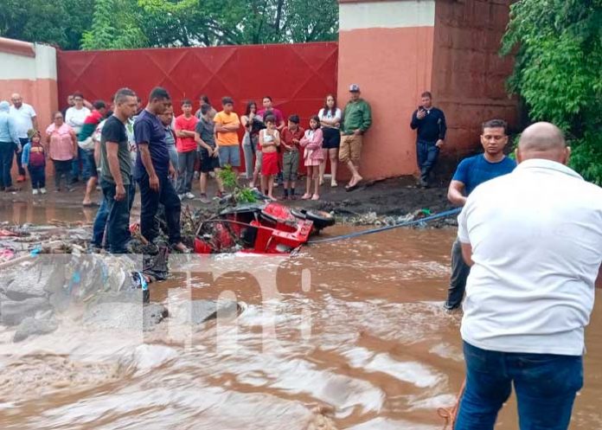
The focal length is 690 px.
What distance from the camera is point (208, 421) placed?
3758mm

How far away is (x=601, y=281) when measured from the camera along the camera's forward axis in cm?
405

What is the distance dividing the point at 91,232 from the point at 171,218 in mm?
1619

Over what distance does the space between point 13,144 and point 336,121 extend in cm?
652

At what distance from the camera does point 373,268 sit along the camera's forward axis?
288 inches

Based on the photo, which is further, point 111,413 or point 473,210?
point 111,413

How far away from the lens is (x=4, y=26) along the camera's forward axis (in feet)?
66.2

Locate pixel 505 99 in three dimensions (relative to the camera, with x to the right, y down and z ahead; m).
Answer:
(4.18, -2.35, 13.99)

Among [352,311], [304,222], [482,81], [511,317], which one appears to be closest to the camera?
[511,317]

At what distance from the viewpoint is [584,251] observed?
2.59m

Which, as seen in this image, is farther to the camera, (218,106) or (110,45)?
(110,45)

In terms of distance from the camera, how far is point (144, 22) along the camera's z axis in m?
21.4

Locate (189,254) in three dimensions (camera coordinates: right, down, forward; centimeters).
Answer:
(-125, 45, 771)

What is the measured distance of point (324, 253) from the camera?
8039 mm

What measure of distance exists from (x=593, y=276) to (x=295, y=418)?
183 cm

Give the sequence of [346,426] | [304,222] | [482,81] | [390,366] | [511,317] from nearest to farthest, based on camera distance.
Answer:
[511,317], [346,426], [390,366], [304,222], [482,81]

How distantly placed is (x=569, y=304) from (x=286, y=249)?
569cm

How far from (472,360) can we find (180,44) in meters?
22.3

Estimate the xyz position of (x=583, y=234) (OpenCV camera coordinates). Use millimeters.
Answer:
(1061, 71, 2574)

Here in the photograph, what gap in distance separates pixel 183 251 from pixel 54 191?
23.1ft

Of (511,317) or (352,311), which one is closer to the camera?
(511,317)

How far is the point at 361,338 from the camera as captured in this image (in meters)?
5.02

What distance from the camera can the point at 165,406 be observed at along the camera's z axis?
157 inches
